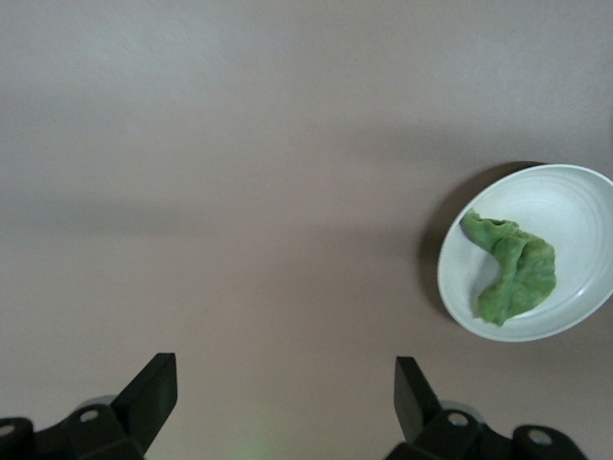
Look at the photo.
(1) Which is the far one, the surface at column 352, row 43 or the surface at column 396, row 222?
Solution: The surface at column 396, row 222
(2) Which is closer: the surface at column 375, row 128, the surface at column 202, row 322?
Solution: The surface at column 375, row 128
(3) Camera distance of the surface at column 12, row 174?
Solution: 36.3 centimeters
